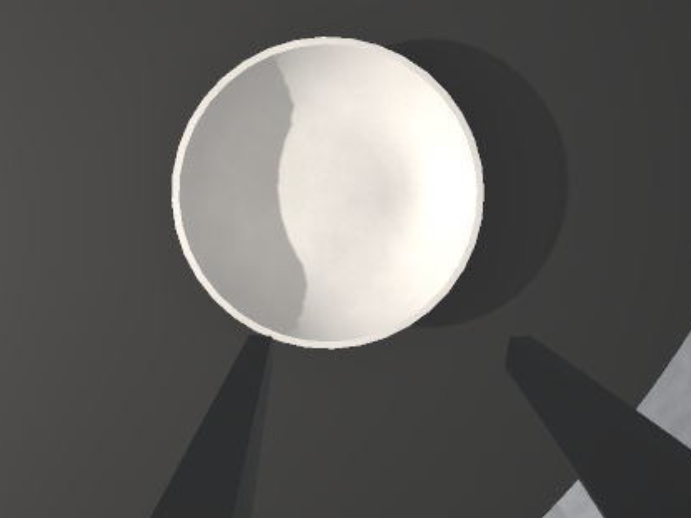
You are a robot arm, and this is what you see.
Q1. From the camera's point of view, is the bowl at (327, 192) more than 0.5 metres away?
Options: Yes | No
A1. No

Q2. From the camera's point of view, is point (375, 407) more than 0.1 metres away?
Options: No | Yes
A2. Yes

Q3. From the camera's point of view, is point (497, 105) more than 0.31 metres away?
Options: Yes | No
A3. No

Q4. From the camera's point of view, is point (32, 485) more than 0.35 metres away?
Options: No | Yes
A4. No

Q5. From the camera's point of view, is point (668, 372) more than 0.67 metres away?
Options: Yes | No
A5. Yes

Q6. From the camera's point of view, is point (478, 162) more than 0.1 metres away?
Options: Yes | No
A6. Yes

